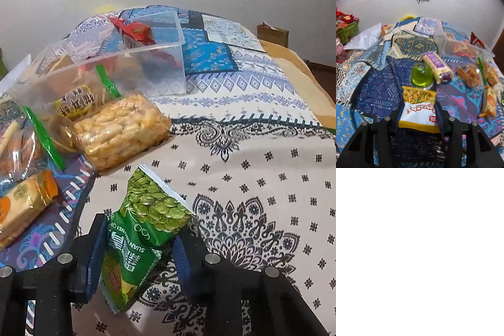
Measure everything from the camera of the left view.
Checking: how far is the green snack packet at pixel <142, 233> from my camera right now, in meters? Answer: around 0.096 m
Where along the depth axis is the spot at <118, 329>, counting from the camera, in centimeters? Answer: around 8.4 cm
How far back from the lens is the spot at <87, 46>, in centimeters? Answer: around 40.4 cm
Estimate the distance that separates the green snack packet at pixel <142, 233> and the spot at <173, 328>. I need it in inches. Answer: around 2.3 in
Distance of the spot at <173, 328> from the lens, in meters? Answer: around 0.084 m
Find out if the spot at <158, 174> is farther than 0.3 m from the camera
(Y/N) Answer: N
